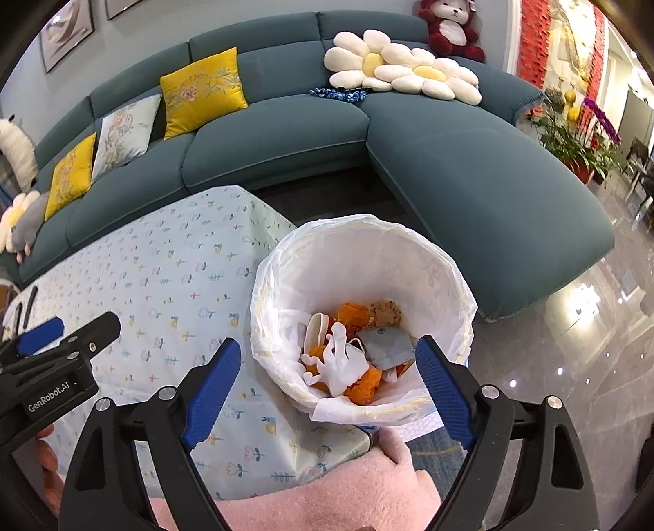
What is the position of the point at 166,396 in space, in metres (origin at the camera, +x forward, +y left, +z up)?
(0.065, 0.054, -0.041)

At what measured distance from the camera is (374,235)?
0.349m

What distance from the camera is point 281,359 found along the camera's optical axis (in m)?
0.249

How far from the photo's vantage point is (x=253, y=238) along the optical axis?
1.305 ft

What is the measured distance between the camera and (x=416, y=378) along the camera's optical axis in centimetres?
30.2

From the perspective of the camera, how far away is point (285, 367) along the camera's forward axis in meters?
0.237

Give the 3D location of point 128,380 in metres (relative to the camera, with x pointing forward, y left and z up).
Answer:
(0.250, 0.280, -0.149)

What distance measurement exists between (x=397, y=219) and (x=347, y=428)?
881 mm

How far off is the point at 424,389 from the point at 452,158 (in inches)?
22.39

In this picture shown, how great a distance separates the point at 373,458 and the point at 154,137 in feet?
4.839

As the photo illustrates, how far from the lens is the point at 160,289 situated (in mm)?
338

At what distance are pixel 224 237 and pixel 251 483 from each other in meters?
0.352

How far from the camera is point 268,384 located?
0.818 feet

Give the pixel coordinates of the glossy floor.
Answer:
[581,327]

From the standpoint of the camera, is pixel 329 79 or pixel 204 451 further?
pixel 329 79

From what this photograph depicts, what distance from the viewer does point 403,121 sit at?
0.703 m

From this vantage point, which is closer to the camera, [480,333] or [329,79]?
[480,333]

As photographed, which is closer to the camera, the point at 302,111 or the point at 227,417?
the point at 227,417
